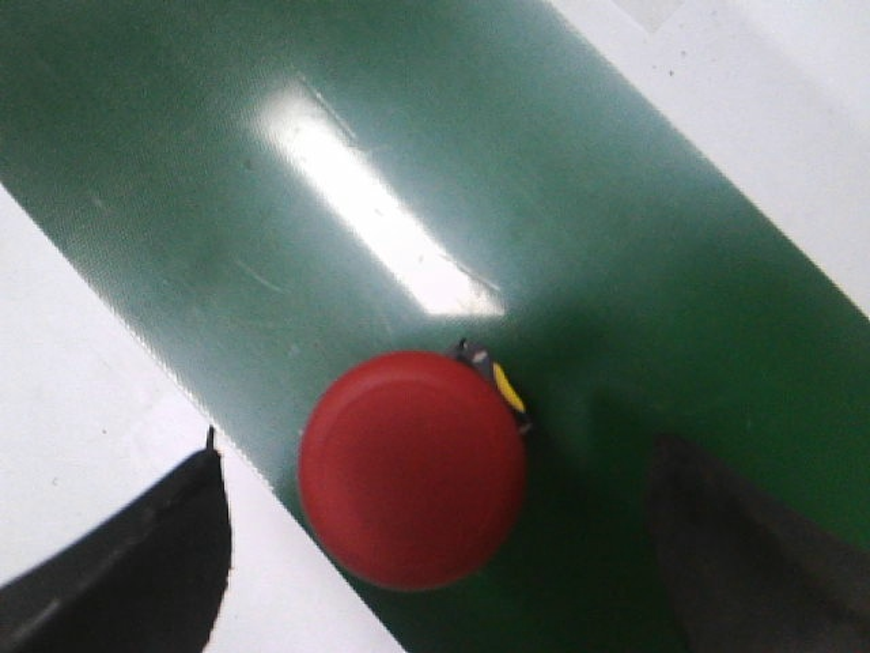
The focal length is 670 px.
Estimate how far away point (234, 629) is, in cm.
25.6
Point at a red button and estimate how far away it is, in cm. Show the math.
Position in the image: (412, 456)
Edge pixels: (411, 353), (411, 589)
Size in pixels = 589 - 353 = 236 px
Real size ≈ 4.0 cm
Depth = focal length · real size / size in pixels = 670 · 4.0 / 236 = 11.4 cm
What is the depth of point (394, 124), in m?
0.186
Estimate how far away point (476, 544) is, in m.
0.114
